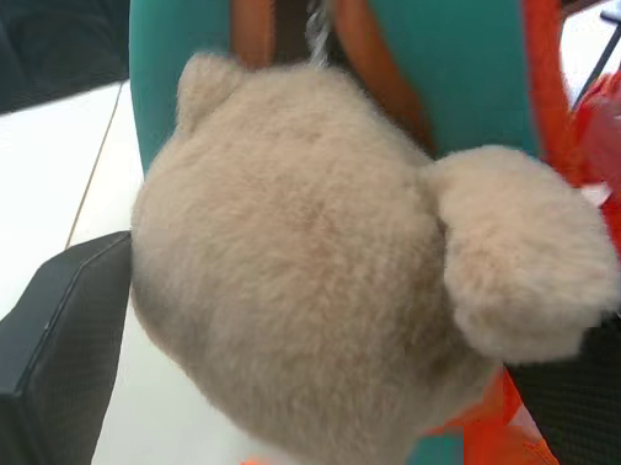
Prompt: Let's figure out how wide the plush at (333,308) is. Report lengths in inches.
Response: 2.8 inches

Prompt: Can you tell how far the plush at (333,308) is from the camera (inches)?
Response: 2.6 inches

